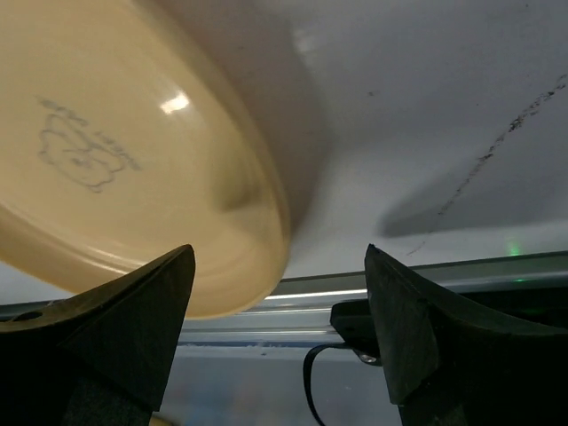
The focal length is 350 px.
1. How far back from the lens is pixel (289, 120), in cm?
Approximately 12.0cm.
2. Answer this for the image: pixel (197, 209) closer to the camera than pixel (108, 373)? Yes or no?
No.
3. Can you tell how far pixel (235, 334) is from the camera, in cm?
Approximately 27.7cm.
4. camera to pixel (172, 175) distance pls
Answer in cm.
Approximately 15.3cm.
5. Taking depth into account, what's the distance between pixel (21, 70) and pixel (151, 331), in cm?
Approximately 10.8cm.
